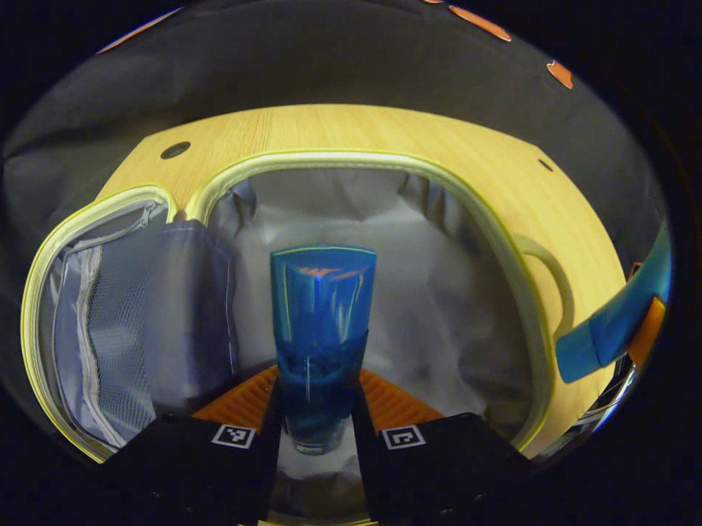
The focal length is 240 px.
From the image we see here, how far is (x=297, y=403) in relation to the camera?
0.343 feet

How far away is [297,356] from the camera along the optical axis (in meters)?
0.09

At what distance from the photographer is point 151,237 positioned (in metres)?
0.14

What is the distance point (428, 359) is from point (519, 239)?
0.766ft

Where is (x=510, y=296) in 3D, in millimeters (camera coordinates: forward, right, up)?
(143, 120, -27)

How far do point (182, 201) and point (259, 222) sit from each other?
128 millimetres

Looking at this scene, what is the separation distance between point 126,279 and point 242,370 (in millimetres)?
128

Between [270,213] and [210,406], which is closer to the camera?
[210,406]

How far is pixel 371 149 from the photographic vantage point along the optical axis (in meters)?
0.32

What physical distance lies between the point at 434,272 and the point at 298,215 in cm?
14.0

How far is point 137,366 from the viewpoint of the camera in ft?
0.31

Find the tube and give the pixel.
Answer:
[616,321]

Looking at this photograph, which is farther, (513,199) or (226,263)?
(513,199)

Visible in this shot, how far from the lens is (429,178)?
0.20m

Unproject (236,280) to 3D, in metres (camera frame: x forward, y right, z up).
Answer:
(0.171, -0.091, -0.016)

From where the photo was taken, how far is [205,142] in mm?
293

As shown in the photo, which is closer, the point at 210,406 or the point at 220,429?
the point at 220,429

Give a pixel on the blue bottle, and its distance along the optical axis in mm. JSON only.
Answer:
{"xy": [322, 329], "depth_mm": 89}

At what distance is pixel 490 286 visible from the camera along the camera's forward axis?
0.538 feet
